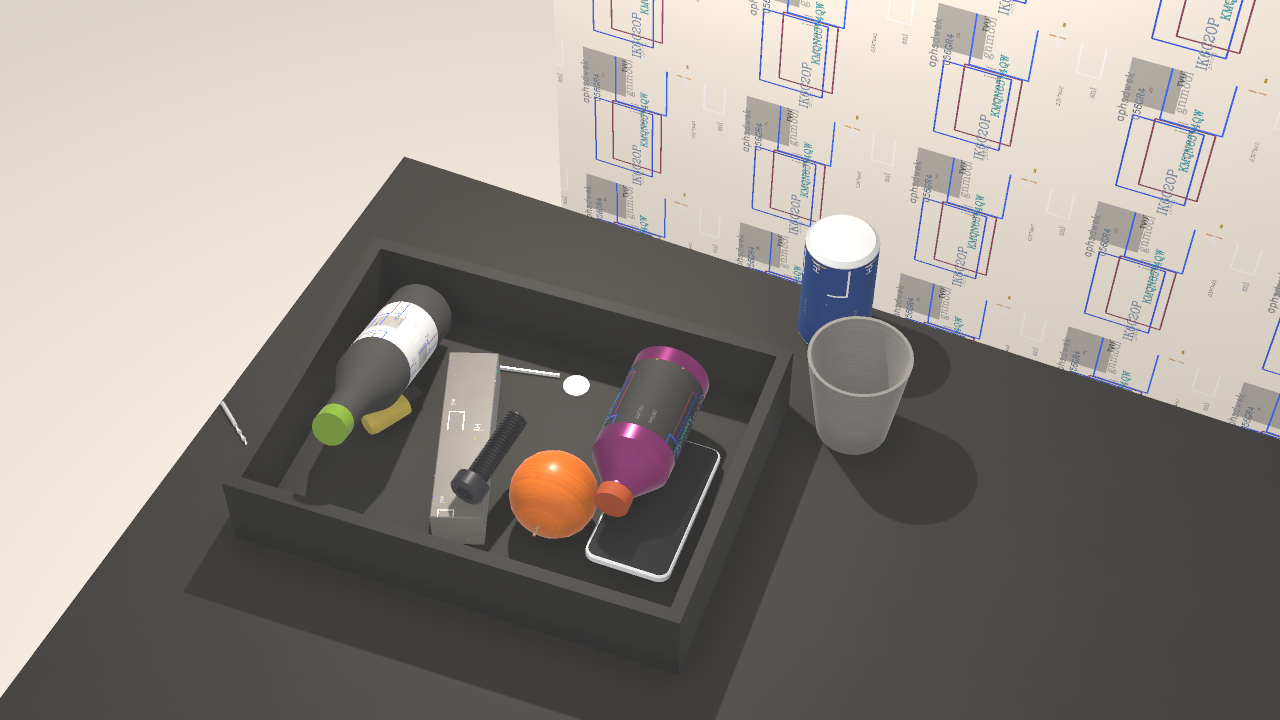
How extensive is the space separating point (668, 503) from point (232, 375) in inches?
42.80

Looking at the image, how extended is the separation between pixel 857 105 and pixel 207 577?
3.018 feet

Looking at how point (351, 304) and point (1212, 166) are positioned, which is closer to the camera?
point (351, 304)

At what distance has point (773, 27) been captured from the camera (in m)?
2.242

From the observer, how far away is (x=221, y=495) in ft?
5.917

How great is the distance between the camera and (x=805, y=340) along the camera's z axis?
6.268ft

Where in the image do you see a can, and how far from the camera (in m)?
(837, 272), 1.821 m

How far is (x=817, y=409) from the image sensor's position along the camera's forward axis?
1.809 meters

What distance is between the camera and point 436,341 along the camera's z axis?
1856mm

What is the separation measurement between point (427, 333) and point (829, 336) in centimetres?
35.3

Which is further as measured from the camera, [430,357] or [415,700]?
[430,357]

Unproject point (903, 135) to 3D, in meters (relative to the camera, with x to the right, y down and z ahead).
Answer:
(0.288, -0.245, 2.275)

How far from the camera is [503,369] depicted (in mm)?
1890

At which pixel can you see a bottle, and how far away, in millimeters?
(647, 426), 1735 millimeters

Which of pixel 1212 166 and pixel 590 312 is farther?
pixel 1212 166

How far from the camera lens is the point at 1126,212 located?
2.219 meters

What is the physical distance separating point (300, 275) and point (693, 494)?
3.856 feet

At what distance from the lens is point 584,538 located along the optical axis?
177.0 centimetres

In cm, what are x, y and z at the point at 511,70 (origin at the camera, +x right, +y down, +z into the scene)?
(-19.0, -42.8, 308.1)
